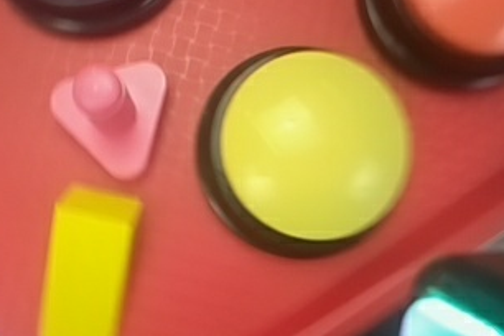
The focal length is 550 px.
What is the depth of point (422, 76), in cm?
23.1
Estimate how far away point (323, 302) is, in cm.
21.7
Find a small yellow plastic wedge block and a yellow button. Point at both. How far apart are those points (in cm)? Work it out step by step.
Small yellow plastic wedge block: at (96, 224), depth ≈ 20.2 cm
Yellow button: at (315, 139), depth ≈ 19.5 cm
Offset in the image plane ≈ 8.6 cm
Depth offset = 20.2 − 19.5 = 0.7 cm
Straight-line distance = √(offset in the image plane² + depth offset²) = √(8.6² + 0.7²) = 8.6 cm
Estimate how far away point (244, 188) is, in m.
0.195
